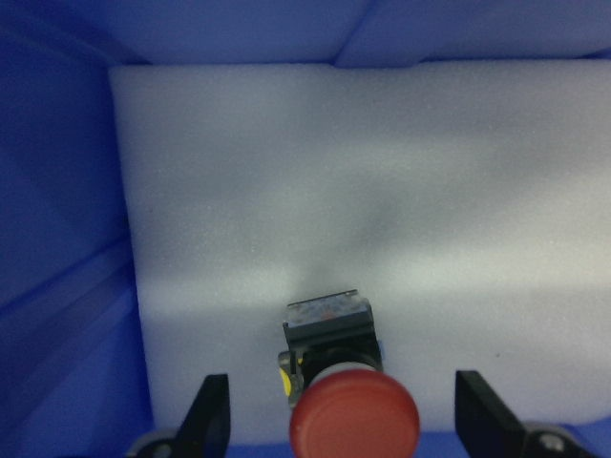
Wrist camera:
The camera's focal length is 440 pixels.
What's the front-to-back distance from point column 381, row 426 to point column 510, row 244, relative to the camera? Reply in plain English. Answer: About 68 mm further away.
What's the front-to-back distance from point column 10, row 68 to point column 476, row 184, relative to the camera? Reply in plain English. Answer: About 76 mm further away.
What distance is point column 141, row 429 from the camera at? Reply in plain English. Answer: 201 mm, roughly.
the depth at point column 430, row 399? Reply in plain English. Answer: 215 mm from the camera.
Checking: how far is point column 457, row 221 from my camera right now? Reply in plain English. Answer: The camera is 200 mm from point column 457, row 221.
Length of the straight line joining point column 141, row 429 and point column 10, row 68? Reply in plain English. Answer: 157 mm or so.
